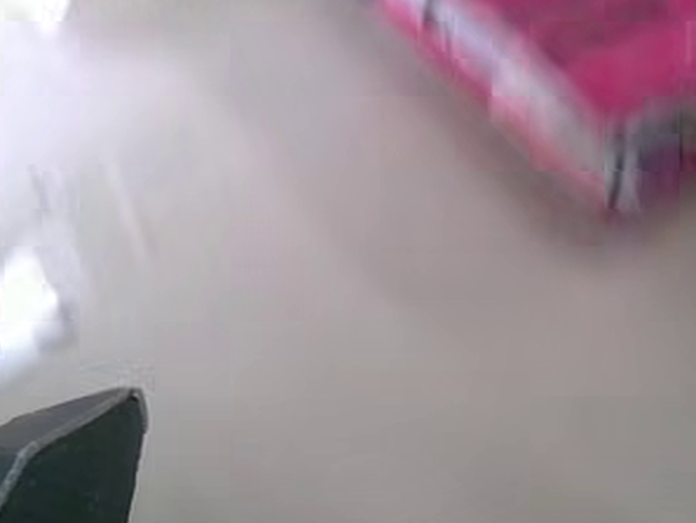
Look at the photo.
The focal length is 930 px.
How far away does the pink book at pixel x=662, y=8 sit from the point where this was shot? (in centimeters) Number only.
18.1

How far does the point at x=338, y=38 lie from the point of view of this shot? (in centimeters) Number only.
24.6

Give me the depth of the point at x=512, y=64. (in centimeters) Number only.
18.5

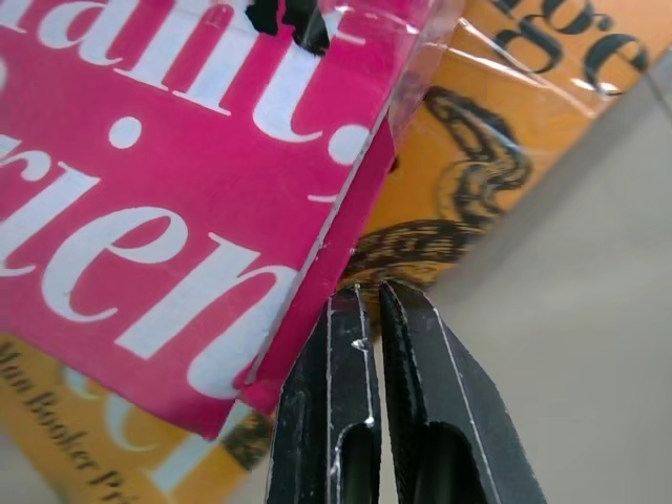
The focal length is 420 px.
How far away does the point at x=399, y=315 sit from the point where this was shot? (in centimeters) Number only.
7.8

How far does the point at x=181, y=340 lie from the point of view of this shot? (in centimeters) Number only.
8.8

Give me the depth of the point at x=351, y=194. (in centimeters) Number only.
9.8

